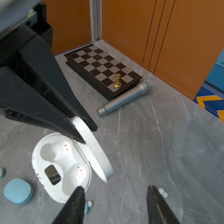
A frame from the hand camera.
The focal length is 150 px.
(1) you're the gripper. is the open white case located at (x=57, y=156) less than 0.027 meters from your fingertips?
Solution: No.
